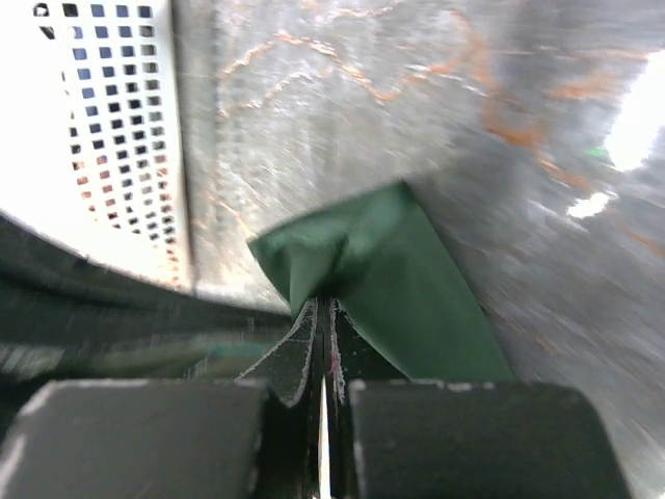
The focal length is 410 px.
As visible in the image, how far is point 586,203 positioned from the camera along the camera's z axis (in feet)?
0.29

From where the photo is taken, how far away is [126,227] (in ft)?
0.98

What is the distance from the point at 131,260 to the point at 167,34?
0.544ft

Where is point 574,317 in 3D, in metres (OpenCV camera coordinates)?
(0.060, 0.016, 0.099)

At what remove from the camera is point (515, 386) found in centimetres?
3.4

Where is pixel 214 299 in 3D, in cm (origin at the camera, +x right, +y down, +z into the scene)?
(-4.1, 1.8, 14.5)

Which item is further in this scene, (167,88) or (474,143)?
(167,88)

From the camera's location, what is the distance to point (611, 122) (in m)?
0.08

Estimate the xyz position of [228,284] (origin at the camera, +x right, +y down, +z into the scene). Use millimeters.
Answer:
(-78, 26, 311)

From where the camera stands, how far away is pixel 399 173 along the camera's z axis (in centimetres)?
13.4

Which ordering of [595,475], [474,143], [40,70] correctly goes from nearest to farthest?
[595,475] < [474,143] < [40,70]

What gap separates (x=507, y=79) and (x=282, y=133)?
0.11m

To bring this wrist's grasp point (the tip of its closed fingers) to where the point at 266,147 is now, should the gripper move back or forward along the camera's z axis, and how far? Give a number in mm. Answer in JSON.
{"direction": "forward", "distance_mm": 57}

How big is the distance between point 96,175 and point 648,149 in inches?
11.14

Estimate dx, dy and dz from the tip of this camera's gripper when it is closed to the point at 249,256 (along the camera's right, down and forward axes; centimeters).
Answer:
(-5.0, -1.7, 11.1)

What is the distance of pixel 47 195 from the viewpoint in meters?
0.25

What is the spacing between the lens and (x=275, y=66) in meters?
0.18

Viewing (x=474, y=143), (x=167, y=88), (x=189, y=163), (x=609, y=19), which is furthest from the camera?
(x=189, y=163)

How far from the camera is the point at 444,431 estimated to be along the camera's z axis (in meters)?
0.03

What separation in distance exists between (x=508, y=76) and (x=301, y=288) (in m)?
0.09

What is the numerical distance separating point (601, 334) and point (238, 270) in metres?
0.23

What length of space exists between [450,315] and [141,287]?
10.0 centimetres

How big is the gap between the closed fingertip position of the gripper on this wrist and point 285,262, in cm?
2.5

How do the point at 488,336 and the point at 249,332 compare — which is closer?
the point at 488,336

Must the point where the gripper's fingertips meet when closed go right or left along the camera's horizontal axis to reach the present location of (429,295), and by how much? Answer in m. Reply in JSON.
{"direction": "right", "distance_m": 0.033}

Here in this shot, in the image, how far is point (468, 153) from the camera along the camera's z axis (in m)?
0.11

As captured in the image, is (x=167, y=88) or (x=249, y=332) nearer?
(x=249, y=332)
